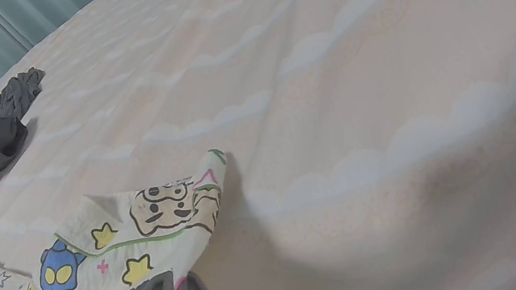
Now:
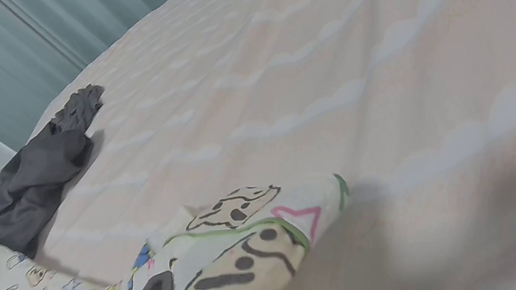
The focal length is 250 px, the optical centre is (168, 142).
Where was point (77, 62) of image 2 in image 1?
[24, 43]
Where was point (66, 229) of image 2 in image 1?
out of view
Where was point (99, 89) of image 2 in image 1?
[40, 74]
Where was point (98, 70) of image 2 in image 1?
[42, 53]
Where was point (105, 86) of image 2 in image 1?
[46, 71]
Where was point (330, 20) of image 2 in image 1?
[255, 25]
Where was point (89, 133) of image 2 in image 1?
[25, 120]
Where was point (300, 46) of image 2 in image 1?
[222, 49]
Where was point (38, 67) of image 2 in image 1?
out of view
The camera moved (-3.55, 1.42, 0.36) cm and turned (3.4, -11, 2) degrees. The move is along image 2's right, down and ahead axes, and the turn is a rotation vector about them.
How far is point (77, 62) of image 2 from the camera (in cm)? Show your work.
Same point in image 1: (24, 43)
Lens distortion: too large to triangulate
Depth ≈ 156.3 cm
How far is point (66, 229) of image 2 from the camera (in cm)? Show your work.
Same point in image 1: out of view, so can't triangulate
Depth ≈ 36.8 cm
